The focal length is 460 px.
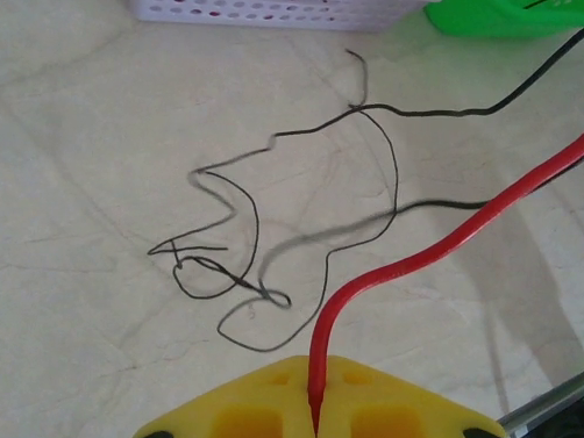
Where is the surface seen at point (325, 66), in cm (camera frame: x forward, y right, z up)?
(41.0, 3.0, 13.8)

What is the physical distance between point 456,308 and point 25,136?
382 millimetres

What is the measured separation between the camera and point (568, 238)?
0.509 metres

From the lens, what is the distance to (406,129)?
43.8cm

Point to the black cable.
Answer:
(447, 113)

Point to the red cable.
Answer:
(493,207)

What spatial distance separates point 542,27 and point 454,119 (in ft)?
0.399

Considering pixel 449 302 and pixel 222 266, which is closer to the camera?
pixel 222 266

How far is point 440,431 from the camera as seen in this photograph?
0.063 metres

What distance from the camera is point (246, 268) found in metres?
0.354

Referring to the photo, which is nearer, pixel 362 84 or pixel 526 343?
pixel 362 84

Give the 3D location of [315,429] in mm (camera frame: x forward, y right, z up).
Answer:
(66, 3, -30)

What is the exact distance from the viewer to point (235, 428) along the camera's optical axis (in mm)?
73

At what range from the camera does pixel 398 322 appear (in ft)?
1.317

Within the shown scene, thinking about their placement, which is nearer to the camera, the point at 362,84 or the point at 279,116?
the point at 279,116

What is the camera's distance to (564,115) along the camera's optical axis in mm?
542

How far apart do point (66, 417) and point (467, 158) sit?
1.347ft

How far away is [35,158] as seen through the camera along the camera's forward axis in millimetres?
308

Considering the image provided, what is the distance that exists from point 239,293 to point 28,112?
0.628 ft
